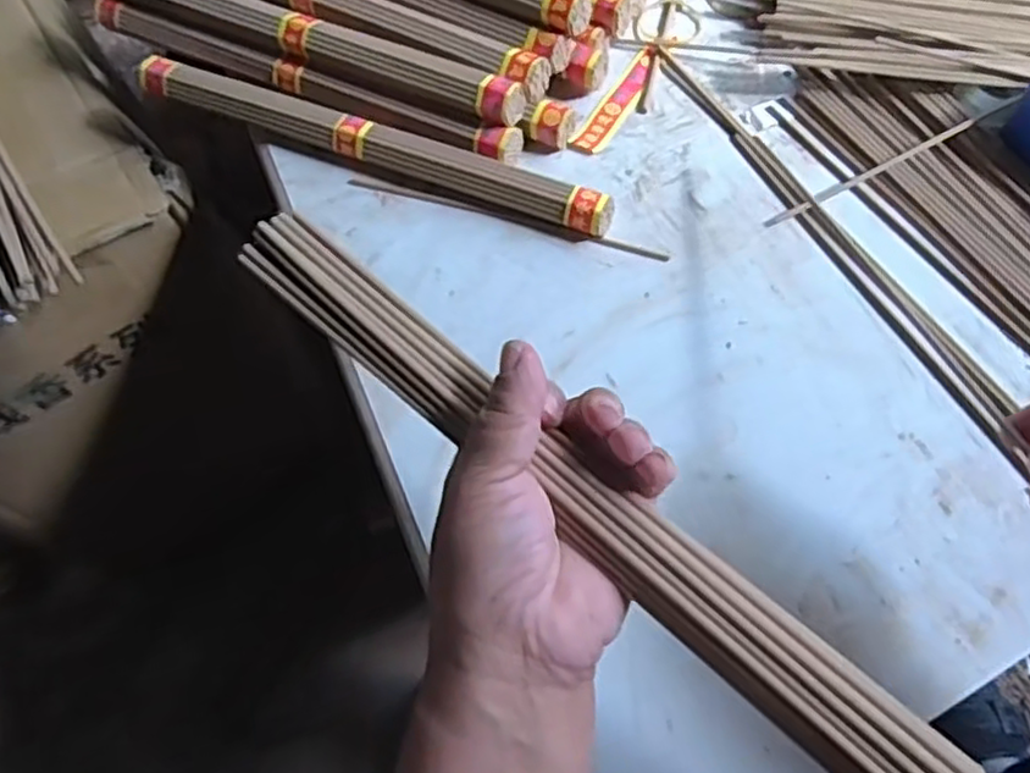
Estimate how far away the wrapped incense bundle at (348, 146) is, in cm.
49.2
